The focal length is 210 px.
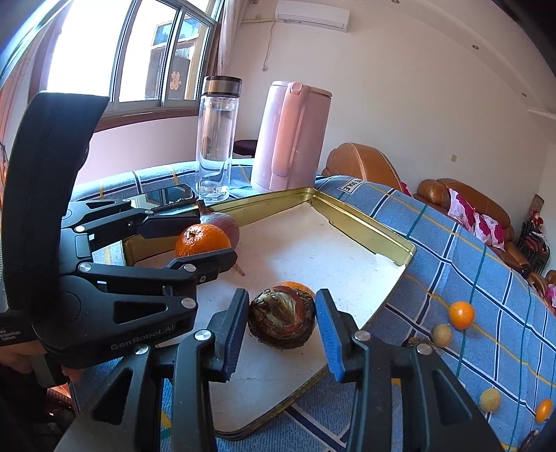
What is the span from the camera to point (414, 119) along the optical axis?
182.2cm

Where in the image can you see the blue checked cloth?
(469, 264)

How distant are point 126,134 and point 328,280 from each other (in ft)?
4.811

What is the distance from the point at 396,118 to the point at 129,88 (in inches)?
102.50

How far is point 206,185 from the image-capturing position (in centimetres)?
34.2

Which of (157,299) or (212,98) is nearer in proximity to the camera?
(157,299)

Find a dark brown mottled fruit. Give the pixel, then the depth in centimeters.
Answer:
(282, 320), 10.8 centimeters

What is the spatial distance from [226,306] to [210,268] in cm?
6.1

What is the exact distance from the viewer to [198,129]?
11.75 inches

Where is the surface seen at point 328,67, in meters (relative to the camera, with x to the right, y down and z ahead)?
(0.518, -1.868, 1.722)

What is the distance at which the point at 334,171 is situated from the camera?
1654 mm

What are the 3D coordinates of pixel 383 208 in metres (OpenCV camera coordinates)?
(0.192, -0.059, 0.365)

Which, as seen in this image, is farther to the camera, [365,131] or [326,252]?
[365,131]

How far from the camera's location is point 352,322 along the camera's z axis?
84mm

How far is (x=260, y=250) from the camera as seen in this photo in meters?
0.250

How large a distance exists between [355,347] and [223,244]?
119mm

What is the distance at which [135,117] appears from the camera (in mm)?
945

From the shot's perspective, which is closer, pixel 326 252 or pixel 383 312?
pixel 383 312

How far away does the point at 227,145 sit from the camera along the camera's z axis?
1.048 ft
